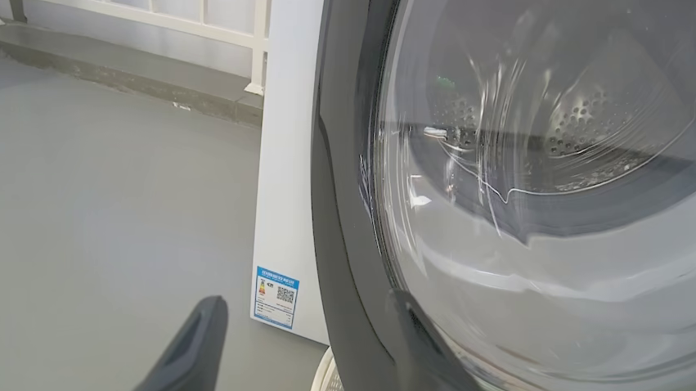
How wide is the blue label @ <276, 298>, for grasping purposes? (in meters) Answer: 0.063
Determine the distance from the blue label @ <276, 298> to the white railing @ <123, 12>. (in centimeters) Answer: 108.0
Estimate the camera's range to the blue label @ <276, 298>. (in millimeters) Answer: 574
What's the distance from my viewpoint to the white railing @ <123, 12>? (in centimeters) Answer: 116.2
